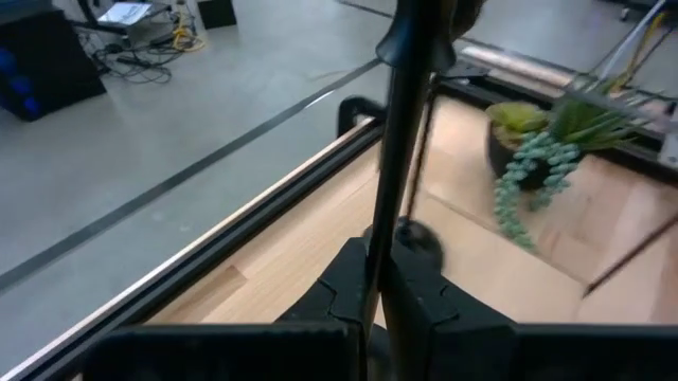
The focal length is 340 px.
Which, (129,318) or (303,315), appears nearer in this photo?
(303,315)

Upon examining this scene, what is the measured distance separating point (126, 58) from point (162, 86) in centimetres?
54.8

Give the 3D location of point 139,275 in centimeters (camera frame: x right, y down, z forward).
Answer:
(-75.6, 30.6, 126.9)

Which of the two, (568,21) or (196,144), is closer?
(196,144)

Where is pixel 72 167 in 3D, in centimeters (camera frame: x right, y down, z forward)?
(-133.5, -12.9, 168.1)

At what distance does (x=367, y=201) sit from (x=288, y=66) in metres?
2.26

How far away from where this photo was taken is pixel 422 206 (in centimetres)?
31.4

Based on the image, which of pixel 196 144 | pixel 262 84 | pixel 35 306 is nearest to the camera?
pixel 35 306

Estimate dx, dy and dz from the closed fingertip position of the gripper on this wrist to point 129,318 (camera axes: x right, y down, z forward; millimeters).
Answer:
(-182, 82, 165)

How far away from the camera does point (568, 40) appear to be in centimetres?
250.7

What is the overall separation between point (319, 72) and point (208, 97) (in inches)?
28.94

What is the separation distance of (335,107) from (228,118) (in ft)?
2.03

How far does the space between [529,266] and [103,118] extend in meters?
2.34

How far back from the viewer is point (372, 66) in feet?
7.71

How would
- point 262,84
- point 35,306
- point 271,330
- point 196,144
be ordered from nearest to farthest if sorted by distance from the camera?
point 271,330, point 35,306, point 196,144, point 262,84

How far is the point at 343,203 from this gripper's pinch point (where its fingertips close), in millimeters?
207

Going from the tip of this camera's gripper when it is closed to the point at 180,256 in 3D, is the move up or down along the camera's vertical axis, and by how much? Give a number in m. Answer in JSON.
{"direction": "down", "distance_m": 0.038}

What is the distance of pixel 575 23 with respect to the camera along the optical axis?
106.54 inches

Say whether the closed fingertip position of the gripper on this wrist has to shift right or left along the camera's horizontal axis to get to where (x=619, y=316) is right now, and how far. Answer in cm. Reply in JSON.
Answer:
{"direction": "right", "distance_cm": 22.4}

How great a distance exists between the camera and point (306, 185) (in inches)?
14.87

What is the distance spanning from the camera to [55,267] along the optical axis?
1298 millimetres

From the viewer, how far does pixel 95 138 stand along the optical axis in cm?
183.9

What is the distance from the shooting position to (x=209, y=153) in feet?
5.74

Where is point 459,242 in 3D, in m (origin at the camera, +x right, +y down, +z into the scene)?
(0.097, 0.041, 0.285)

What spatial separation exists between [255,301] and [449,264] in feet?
0.50

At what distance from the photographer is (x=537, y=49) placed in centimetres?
242.5
